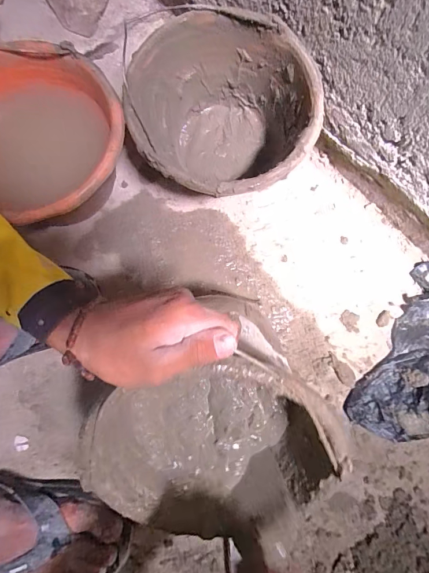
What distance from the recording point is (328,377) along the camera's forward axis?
51.7 centimetres

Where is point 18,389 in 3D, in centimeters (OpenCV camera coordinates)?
(-27.6, 14.0, 50.1)

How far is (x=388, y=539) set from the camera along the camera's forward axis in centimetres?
48.8

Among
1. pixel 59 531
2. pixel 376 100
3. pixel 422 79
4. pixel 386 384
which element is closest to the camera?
pixel 422 79

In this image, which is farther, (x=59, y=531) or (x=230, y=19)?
(x=59, y=531)

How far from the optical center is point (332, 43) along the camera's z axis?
1.244 ft

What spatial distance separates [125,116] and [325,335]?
0.414m

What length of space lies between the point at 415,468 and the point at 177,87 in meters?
0.625

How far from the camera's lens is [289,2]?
1.250 feet

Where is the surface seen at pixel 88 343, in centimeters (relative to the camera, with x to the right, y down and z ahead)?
(-9.1, 3.9, 25.2)

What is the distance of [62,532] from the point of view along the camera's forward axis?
0.444 m

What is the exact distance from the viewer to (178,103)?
485 millimetres

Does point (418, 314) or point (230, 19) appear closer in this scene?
point (230, 19)

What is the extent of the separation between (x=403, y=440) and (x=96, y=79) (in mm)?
627

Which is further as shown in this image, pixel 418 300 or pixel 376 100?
pixel 418 300

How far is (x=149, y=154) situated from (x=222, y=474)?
37.6 centimetres

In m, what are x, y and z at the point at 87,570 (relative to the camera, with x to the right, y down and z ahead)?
(-0.153, 0.331, 0.457)

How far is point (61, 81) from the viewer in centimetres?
42.3

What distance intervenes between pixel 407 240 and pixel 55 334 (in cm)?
53.5

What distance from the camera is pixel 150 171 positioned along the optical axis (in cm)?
53.4

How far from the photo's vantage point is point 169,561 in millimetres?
485

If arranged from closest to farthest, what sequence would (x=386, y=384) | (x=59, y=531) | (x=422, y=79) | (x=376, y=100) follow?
(x=422, y=79), (x=376, y=100), (x=59, y=531), (x=386, y=384)

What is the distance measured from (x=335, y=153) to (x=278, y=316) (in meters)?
0.277
